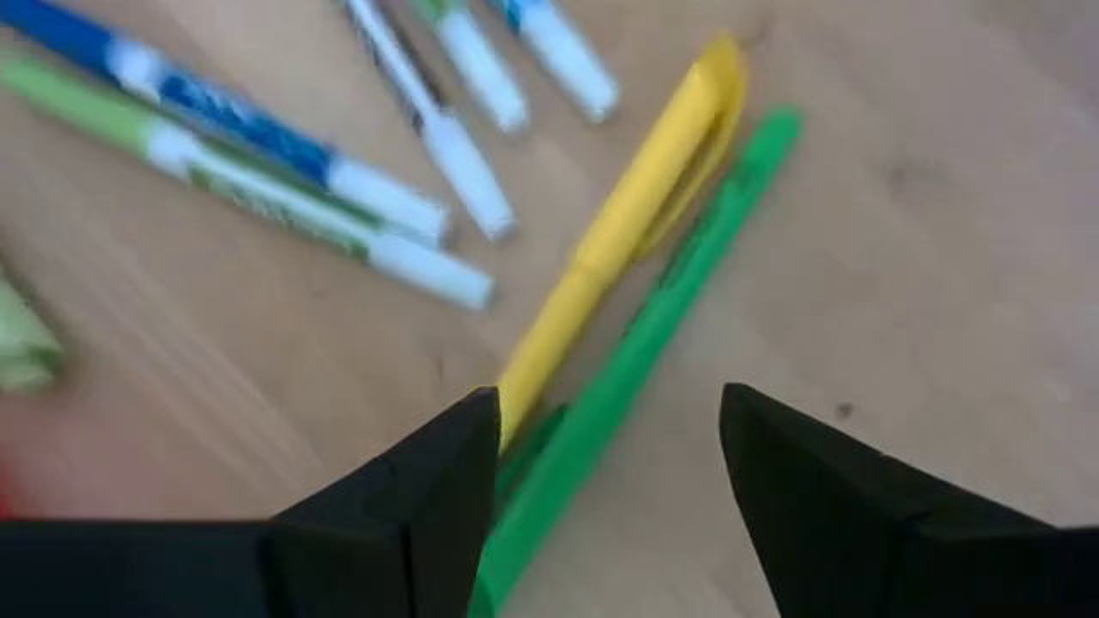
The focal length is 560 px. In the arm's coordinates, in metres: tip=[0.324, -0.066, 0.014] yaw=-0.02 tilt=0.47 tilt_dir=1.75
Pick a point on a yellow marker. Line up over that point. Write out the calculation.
Yellow marker: pixel (627, 224)
Spot straight below the gripper: (608, 402)
Error right in the image ~ 0.005 m
Error up in the image ~ 0.040 m
Image right, in the arm's axes = (cos(yaw), sin(yaw)) = (cos(-0.02), sin(-0.02)) = (1.000, -0.020)
Image up, in the arm's axes = (-sin(yaw), cos(yaw)) = (0.020, 1.000)
Move = error right * image right + error up * image up = 0.005 * (1.000, -0.020) + 0.040 * (0.020, 1.000) = (0.006, 0.040) m
New position = tip + move = (0.324, -0.066) + (0.006, 0.040) = (0.330, -0.026) m
Distance to move = sqrt(0.006**2 + 0.040**2) = 0.040 m
Lined up before the move (within 0.02 m)? 0.040 >= 0.02, so no
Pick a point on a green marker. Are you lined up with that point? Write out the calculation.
Green marker: pixel (661, 327)
Spot straight below the gripper: (608, 402)
Error right in the image ~ 0.012 m
Error up in the image ~ 0.016 m
Image right, in the arm's axes = (cos(yaw), sin(yaw)) = (cos(-0.02), sin(-0.02)) = (1.000, -0.020)
Image up, in the arm's axes = (-sin(yaw), cos(yaw)) = (0.020, 1.000)
Move = error right * image right + error up * image up = 0.012 * (1.000, -0.020) + 0.016 * (0.020, 1.000) = (0.012, 0.016) m
New position = tip + move = (0.324, -0.066) + (0.012, 0.016) = (0.336, -0.050) m
Distance to move = sqrt(0.012**2 + 0.016**2) = 0.02000 m
Lined up (within 0.02 m)? 0.02000 >= 0.02, so no
